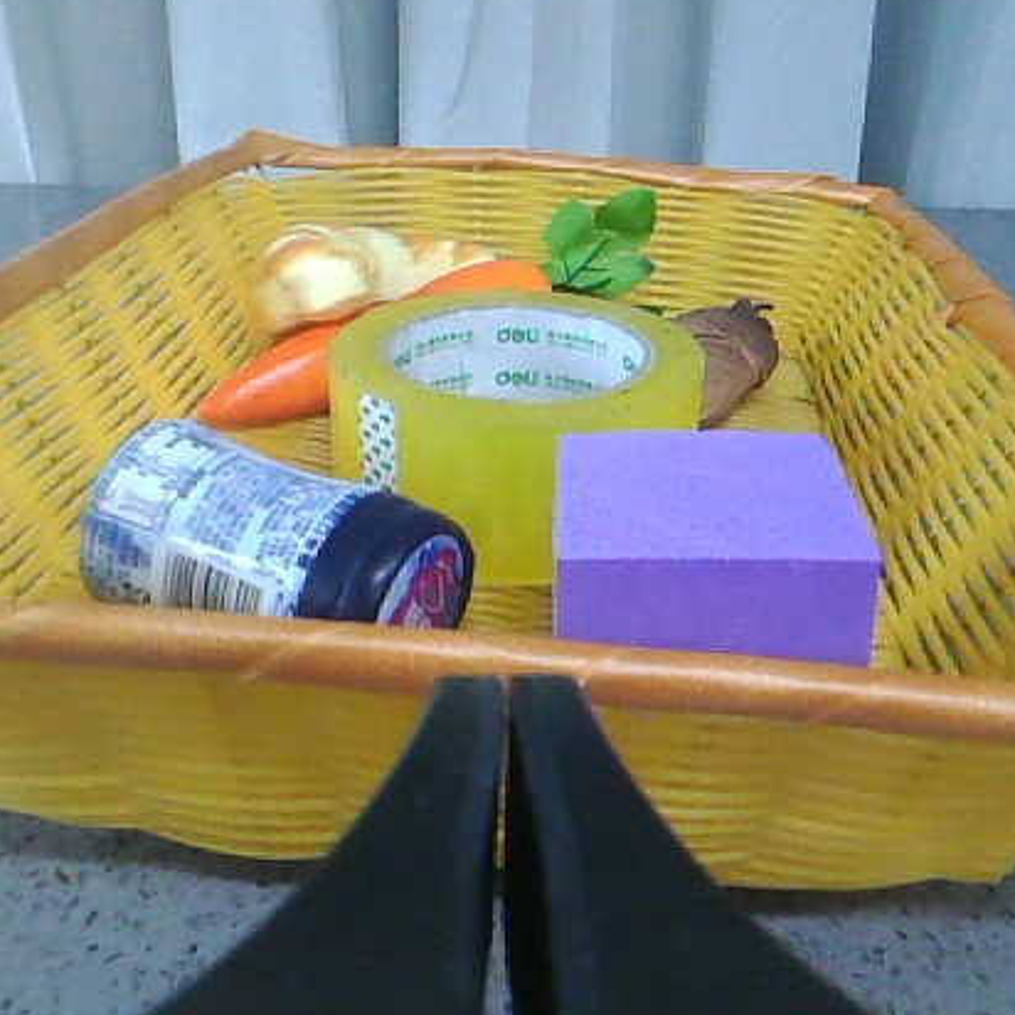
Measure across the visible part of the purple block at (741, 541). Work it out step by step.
Physical span ~ 6.0 cm
Edge pixels: (556, 525), (882, 554)
Span in pixels = sqrt((882 - 556)**2 + (554 - 525)**2) = 327 px
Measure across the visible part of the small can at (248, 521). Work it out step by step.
Physical span ~ 8.6 cm
Edge pixels: (91, 506), (471, 543)
Span in pixels = sqrt((471 - 91)**2 + (543 - 506)**2) = 382 px
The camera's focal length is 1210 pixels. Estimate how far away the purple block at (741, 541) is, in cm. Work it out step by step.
Depth = focal length * physical span / span in pixels = 1210 * 6.0 / 327 = 22.2 cm
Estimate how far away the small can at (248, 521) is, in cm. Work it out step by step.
Depth = focal length * physical span / span in pixels = 1210 * 8.6 / 382 = 27.2 cm
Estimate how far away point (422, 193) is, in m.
0.53
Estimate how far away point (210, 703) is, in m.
0.20
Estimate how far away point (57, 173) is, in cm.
74.7
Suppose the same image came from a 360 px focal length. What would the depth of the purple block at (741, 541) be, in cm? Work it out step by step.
Depth = focal length * physical span / span in pixels = 360 * 6.0 / 327 = 6.6 cm
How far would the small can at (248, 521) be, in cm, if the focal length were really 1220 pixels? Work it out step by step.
Depth = focal length * physical span / span in pixels = 1220 * 8.6 / 382 = 27.5 cm
